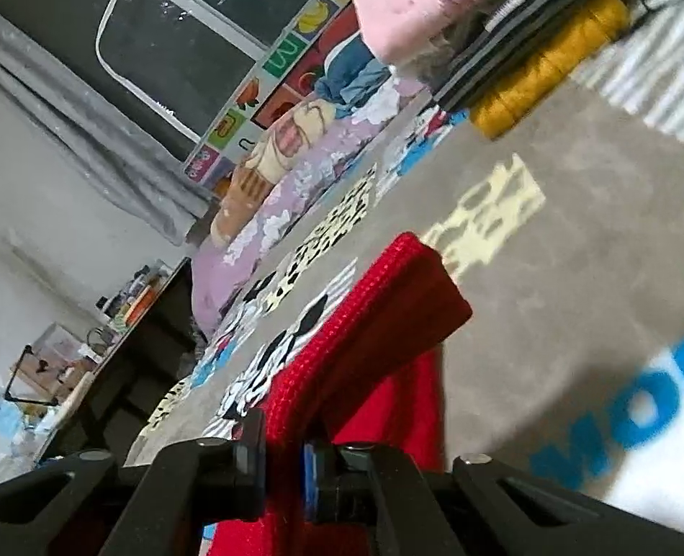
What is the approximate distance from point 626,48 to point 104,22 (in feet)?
6.556

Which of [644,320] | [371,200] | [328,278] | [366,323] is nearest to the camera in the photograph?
[366,323]

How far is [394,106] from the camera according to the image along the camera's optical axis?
4.135 ft

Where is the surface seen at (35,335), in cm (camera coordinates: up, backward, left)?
(-25.2, -210.7, 136.1)

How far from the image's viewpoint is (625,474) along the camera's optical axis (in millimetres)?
147

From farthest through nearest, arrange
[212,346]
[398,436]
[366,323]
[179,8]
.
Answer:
[179,8] > [212,346] > [398,436] > [366,323]

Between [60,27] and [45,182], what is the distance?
694mm

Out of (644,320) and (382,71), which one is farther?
(382,71)

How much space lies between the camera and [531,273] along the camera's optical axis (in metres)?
0.286

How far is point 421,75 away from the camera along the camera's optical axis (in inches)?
18.27

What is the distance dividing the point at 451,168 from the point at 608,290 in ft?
1.161

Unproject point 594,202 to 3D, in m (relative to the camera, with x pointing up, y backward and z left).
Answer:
(0.042, -0.271, -0.140)

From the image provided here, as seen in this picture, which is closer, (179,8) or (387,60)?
(387,60)

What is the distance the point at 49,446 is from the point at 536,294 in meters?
1.678

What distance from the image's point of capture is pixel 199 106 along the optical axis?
1895 mm

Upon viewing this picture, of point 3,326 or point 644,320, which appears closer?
point 644,320

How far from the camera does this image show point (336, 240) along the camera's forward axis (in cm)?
83.5

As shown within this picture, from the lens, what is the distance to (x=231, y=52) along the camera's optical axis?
1790 millimetres

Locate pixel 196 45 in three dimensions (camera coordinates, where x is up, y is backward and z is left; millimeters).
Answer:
(861, -1786, 513)

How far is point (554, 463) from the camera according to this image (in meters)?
0.179

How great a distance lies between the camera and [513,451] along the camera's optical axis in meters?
0.203

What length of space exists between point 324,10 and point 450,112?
4.556 ft

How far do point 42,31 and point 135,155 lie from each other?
72.5 cm
